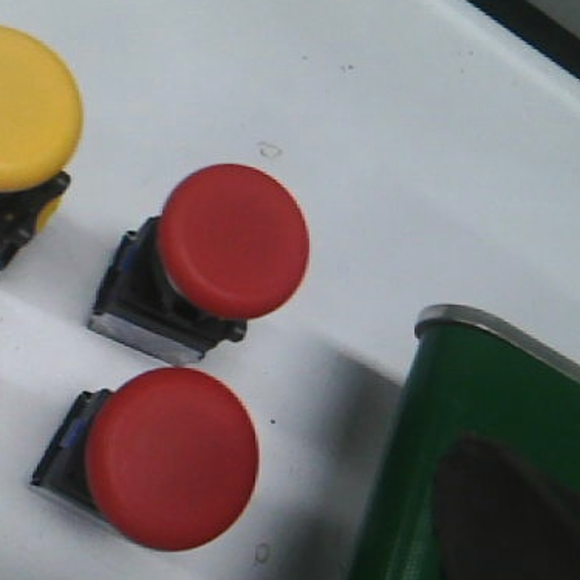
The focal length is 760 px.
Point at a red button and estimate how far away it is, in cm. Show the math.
Position in the image: (172, 453)
Endpoints: (109, 521), (234, 396)
Span in the image = √((234 - 109)² + (521 - 396)²) = 177 px
True span ≈ 3.8 cm
Depth = focal length · true span / span in the image = 760 · 3.8 / 177 = 16.3 cm
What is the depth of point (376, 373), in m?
0.271
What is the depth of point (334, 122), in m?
0.290
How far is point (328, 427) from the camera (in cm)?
25.9
